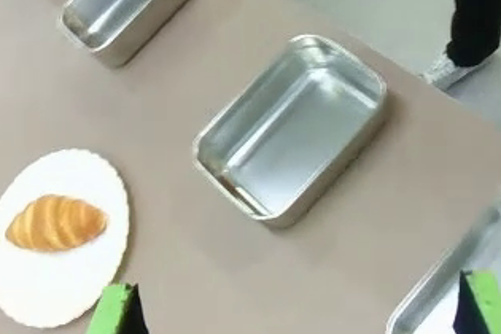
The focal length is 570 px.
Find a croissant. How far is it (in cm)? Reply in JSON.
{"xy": [56, 221], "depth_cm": 60.9}
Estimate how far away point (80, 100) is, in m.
0.738
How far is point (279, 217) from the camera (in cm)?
51.5
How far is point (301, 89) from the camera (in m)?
0.622
